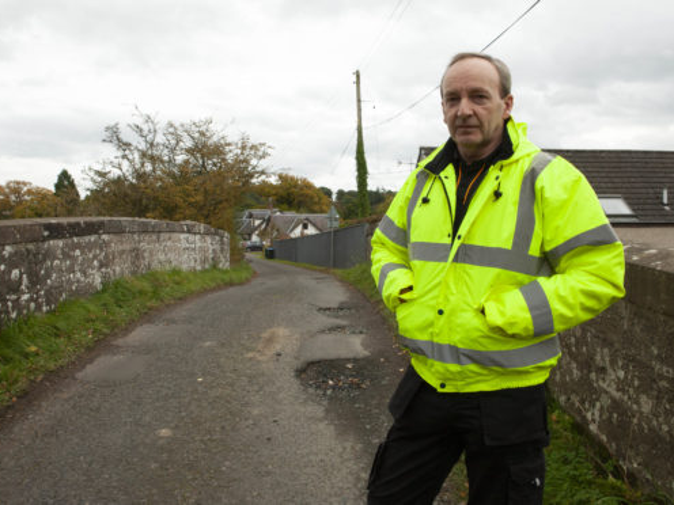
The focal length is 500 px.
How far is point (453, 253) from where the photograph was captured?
173cm

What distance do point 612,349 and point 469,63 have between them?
78.8 inches

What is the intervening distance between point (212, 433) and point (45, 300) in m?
3.57

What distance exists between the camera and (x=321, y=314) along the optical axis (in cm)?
807

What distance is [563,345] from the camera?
3504 millimetres

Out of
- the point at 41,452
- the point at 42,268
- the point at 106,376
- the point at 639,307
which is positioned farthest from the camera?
the point at 42,268

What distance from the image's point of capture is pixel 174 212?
736 inches

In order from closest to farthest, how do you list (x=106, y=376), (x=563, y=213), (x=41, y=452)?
(x=563, y=213) → (x=41, y=452) → (x=106, y=376)

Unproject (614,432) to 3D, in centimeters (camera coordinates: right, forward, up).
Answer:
(155, 281, -100)

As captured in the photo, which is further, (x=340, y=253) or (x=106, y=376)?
(x=340, y=253)

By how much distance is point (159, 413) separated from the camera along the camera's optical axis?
12.8 ft

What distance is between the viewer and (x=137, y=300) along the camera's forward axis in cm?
801

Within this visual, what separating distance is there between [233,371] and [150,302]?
153 inches

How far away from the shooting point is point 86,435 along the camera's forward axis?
11.5ft

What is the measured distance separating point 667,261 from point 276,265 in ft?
95.9

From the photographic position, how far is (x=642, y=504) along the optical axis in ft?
8.00

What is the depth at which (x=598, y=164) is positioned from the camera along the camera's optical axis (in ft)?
69.5

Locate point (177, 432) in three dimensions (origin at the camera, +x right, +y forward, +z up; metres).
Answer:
(-1.13, 3.57, -1.28)

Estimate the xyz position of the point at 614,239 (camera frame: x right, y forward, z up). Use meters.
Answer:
(0.84, 1.53, 0.04)

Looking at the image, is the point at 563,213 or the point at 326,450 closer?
the point at 563,213

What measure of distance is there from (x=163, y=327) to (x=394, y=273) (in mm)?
5556

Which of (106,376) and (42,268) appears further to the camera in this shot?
(42,268)

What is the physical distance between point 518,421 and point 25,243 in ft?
18.8
